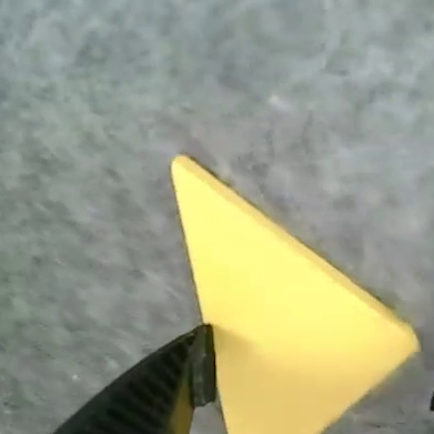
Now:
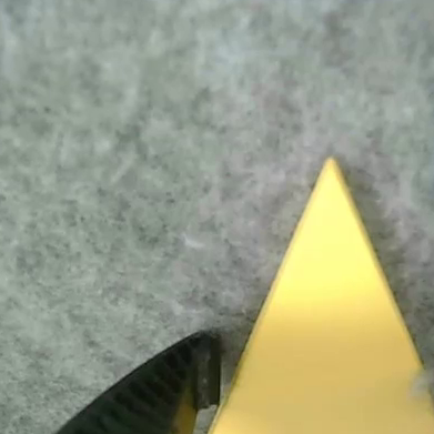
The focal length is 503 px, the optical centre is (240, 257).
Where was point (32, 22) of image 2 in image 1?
out of view
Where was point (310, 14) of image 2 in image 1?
out of view
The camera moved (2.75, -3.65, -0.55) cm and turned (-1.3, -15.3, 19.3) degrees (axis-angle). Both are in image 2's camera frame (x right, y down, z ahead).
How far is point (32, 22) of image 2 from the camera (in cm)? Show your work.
In image 1: out of view, so can't triangulate
Estimated depth ~ 8.6 cm
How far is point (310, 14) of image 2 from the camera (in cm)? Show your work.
In image 1: out of view, so can't triangulate
Estimated depth ~ 8.1 cm
